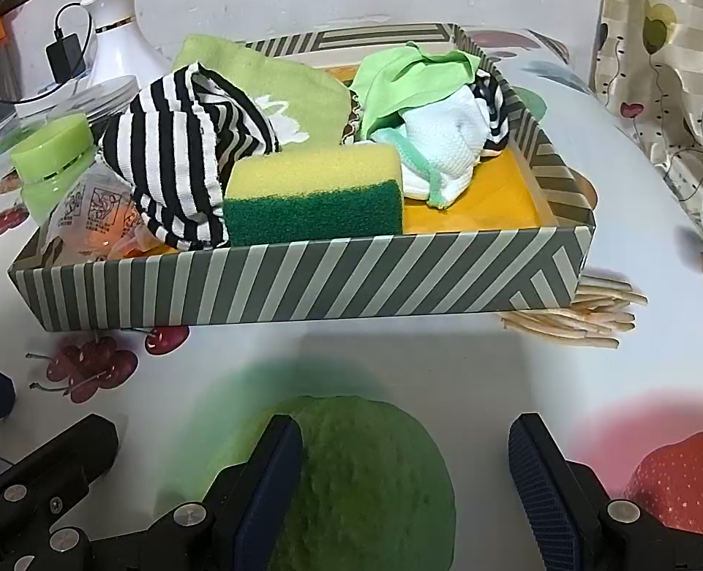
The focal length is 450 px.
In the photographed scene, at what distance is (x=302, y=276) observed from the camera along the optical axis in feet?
0.47

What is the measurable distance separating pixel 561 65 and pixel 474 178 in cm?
26.3

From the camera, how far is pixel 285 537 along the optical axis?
105mm

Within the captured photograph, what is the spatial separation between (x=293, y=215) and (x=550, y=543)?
0.11 meters

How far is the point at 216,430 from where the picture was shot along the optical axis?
13.2cm

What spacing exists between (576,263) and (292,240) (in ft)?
0.30

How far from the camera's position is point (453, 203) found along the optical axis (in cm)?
19.4

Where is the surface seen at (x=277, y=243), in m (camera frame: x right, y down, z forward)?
(-0.023, -0.013, 0.139)

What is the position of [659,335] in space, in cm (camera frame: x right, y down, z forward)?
(11.0, 1.7, 13.4)

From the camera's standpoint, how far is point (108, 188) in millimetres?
172

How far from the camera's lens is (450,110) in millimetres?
189

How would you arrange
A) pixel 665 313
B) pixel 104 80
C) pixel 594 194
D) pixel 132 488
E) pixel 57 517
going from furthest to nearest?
pixel 104 80, pixel 594 194, pixel 665 313, pixel 132 488, pixel 57 517

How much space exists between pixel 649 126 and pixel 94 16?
709 millimetres

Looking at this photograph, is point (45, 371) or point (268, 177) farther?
point (45, 371)

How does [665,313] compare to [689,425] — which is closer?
[689,425]

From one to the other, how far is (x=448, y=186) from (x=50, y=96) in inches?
25.03

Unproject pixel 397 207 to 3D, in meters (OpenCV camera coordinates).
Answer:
(0.013, -0.023, 0.133)

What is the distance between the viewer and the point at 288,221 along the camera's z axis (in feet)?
0.44

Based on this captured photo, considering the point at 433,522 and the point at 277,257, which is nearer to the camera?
the point at 433,522

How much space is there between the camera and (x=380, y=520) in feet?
0.35

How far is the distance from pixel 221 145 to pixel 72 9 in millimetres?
704

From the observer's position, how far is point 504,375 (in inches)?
5.31

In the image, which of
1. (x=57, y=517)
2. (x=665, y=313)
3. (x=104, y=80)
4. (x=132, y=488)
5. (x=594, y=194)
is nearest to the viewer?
(x=57, y=517)
